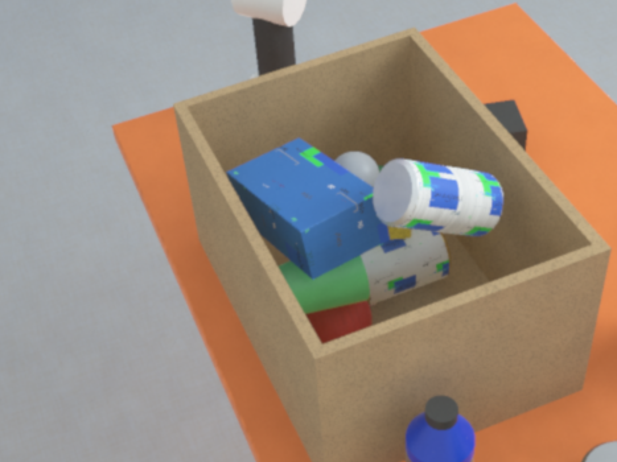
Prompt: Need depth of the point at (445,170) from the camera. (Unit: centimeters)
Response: around 107.9 cm

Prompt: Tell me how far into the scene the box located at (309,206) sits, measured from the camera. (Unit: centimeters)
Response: around 110.4 cm

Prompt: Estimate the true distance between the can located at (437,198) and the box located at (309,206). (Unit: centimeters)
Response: around 13.2 cm

